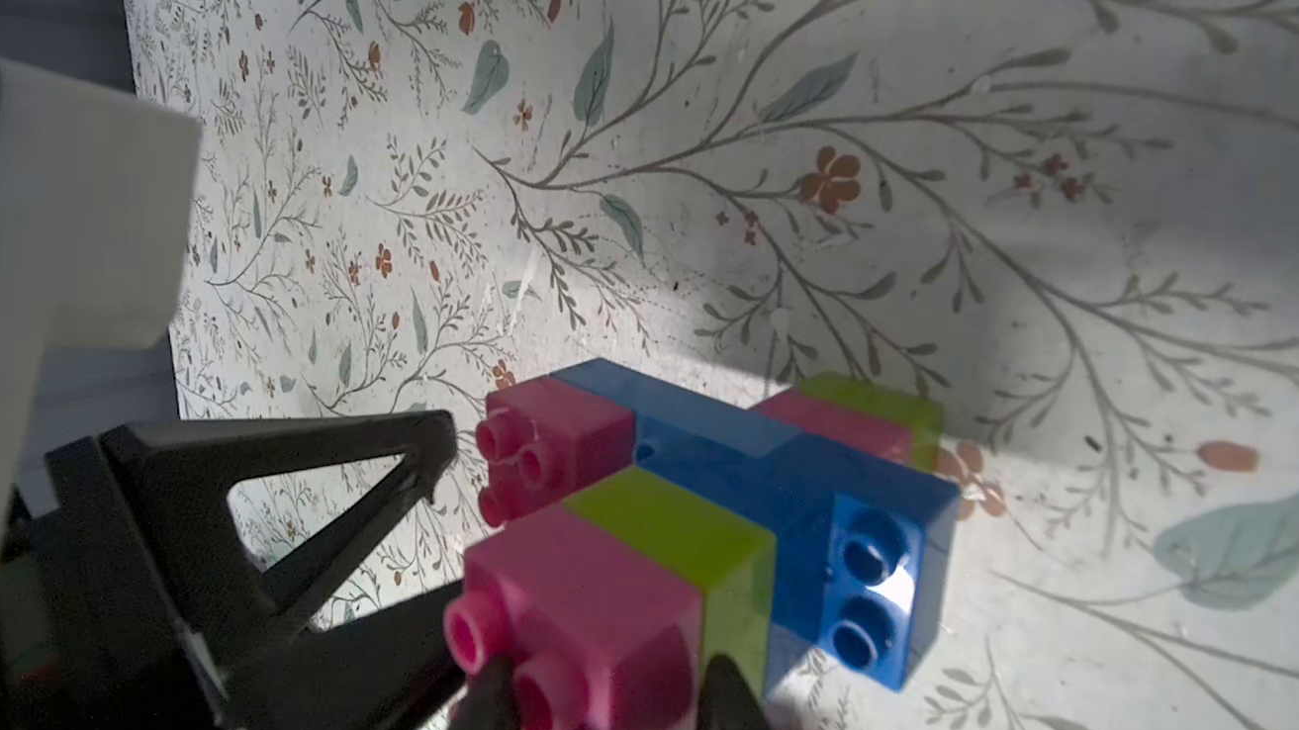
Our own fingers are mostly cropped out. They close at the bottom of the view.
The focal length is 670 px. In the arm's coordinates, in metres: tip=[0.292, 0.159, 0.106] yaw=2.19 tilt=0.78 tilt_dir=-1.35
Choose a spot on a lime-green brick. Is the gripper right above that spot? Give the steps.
Lime-green brick: at (716, 549)
Where the gripper would land: (623, 691)
Gap right in the picture: about 0.004 m
Gap up in the picture: about 0.016 m
Picture right, in the arm's axes = (cos(yaw), sin(yaw)) = (cos(2.19), sin(2.19)) = (-0.580, 0.814)
Picture up, in the arm's axes = (-sin(yaw), cos(yaw)) = (-0.814, -0.580)
Move = gap right * picture right + gap up * picture up = 0.004 * (-0.580, 0.814) + 0.016 * (-0.814, -0.580) = (-0.015, -0.006) m
Goal = tip + move = (0.292, 0.159) + (-0.015, -0.006) = (0.277, 0.153) m
Distance to move = sqrt((-0.015)^2 + (-0.006)^2) = 0.016 m
Lined up (within 0.02 m)? 0.016 < 0.02, so yes
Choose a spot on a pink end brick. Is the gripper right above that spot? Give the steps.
Pink end brick: at (551, 433)
Where the gripper would land: (623, 691)
Gap right in the picture: about -0.047 m
Gap up in the picture: about 0.016 m
Picture right, in the arm's axes = (cos(yaw), sin(yaw)) = (cos(2.19), sin(2.19)) = (-0.580, 0.814)
Picture up, in the arm's axes = (-sin(yaw), cos(yaw)) = (-0.814, -0.580)
Move = gap right * picture right + gap up * picture up = -0.047 * (-0.580, 0.814) + 0.016 * (-0.814, -0.580) = (0.014, -0.048) m
Goal = tip + move = (0.292, 0.159) + (0.014, -0.048) = (0.306, 0.111) m
Distance to move = sqrt(0.014^2 + (-0.048)^2) = 0.050 m
Lined up (within 0.02 m)? 0.050 >= 0.02, so no
